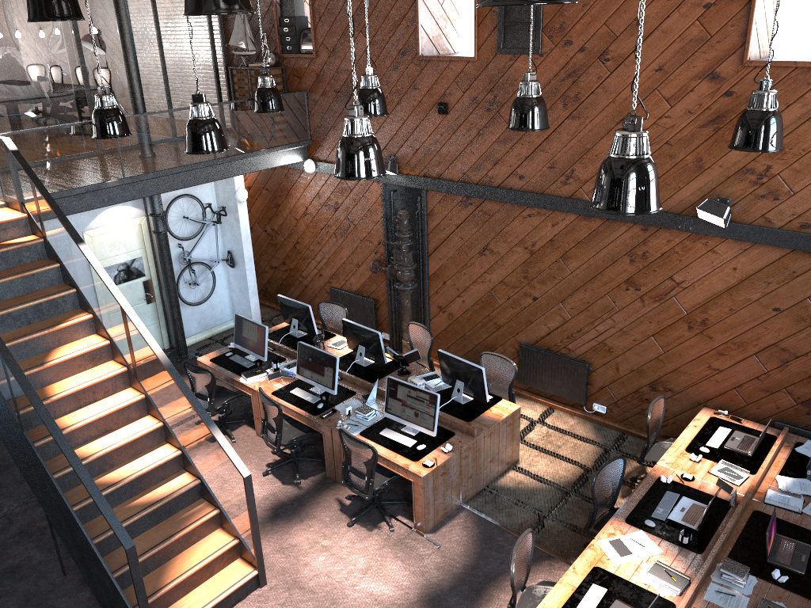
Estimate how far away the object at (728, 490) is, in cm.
656.3
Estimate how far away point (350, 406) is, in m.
8.287
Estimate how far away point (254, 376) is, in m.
9.003
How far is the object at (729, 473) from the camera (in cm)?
685.4
